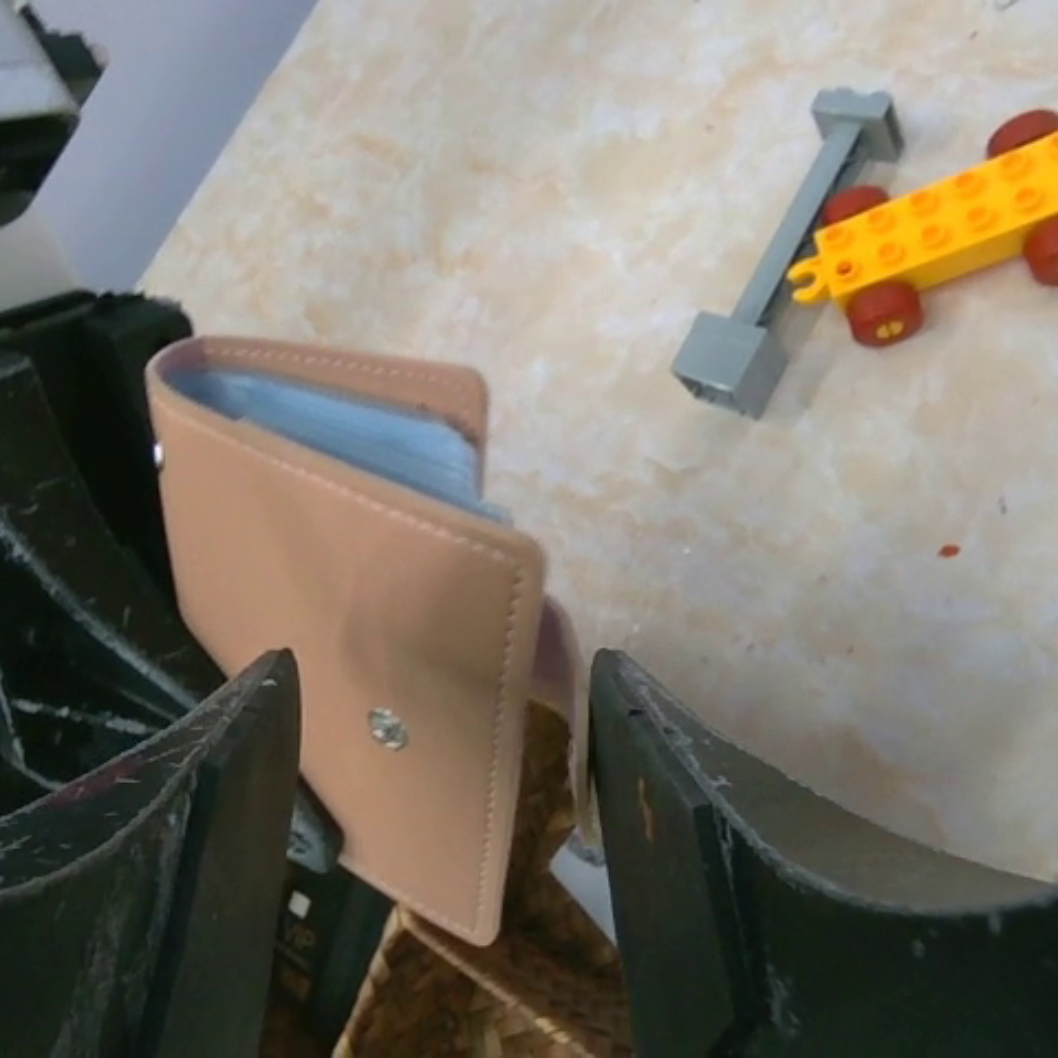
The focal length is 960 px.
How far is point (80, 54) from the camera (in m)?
0.175
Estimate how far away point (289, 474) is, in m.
0.153
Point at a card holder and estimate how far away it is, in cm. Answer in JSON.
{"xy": [351, 560], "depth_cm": 15.5}
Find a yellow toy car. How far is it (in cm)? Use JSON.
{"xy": [1019, 208], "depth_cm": 33.9}
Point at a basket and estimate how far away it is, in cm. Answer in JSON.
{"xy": [521, 997], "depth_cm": 31.3}
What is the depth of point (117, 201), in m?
0.713
